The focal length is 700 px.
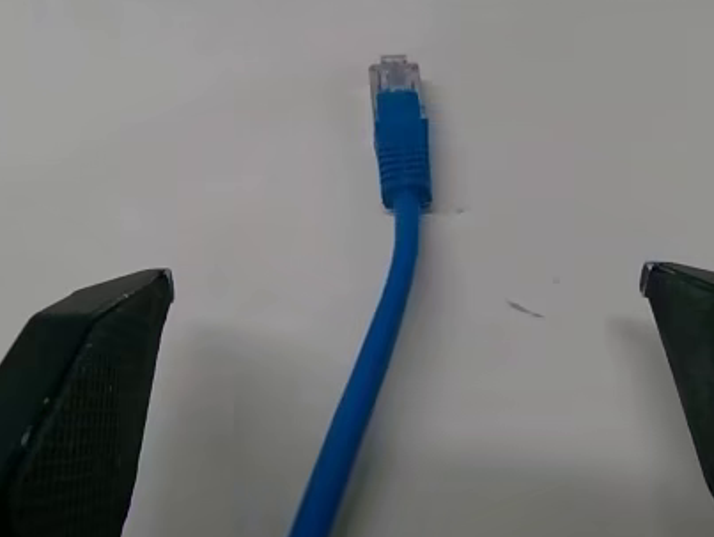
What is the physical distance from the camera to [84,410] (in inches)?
2.72

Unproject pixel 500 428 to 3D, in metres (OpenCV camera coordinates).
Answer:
(0.022, 0.024, 0.110)

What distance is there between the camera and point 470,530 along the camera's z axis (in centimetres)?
10.1

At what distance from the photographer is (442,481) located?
10.5cm

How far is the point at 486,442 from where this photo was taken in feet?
0.356

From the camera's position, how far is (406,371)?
115 mm

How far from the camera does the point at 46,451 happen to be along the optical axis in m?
0.062

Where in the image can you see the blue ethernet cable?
[390, 183]

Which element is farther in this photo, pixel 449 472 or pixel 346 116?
pixel 346 116

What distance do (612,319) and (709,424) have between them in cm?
3.6

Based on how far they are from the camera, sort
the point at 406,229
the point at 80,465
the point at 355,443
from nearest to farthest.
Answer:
the point at 80,465
the point at 355,443
the point at 406,229

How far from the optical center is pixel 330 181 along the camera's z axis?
0.459 ft

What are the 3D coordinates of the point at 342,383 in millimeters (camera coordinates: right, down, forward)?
(-2, 18, 114)

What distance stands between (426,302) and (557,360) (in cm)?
2.4

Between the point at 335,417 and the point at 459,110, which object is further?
the point at 459,110

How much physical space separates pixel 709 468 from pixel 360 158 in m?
0.085

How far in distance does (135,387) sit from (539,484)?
59 mm

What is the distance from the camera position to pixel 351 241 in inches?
5.16
